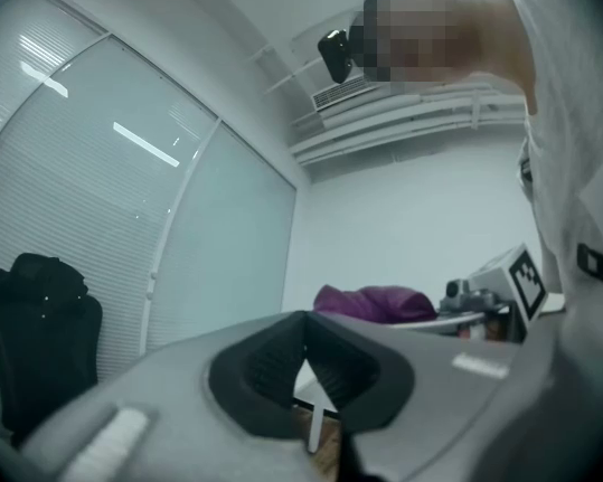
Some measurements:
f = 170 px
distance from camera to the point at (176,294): 0.82 metres
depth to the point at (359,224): 1.61 metres
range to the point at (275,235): 1.58 metres
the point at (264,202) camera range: 1.49 metres
